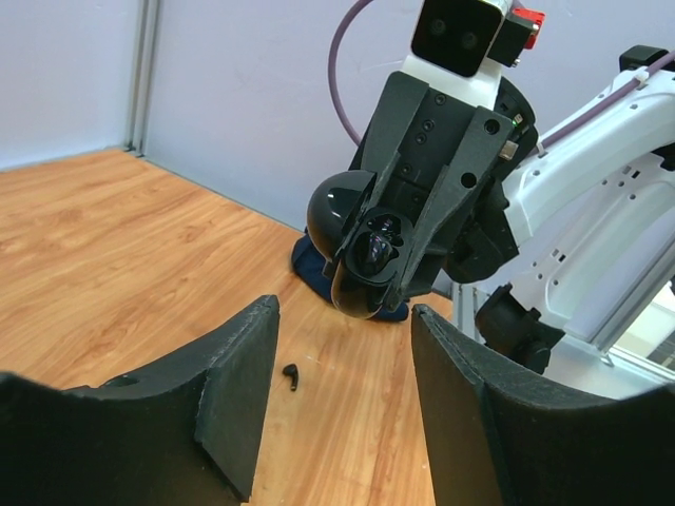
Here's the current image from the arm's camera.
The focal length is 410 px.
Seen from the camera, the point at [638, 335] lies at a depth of 95.7 cm.
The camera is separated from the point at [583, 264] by 42.1 cm.
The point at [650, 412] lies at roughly 3.7 cm from the camera.
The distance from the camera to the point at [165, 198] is 69.5 cm.
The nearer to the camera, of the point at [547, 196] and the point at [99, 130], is the point at [547, 196].
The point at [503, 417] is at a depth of 6.2 cm.
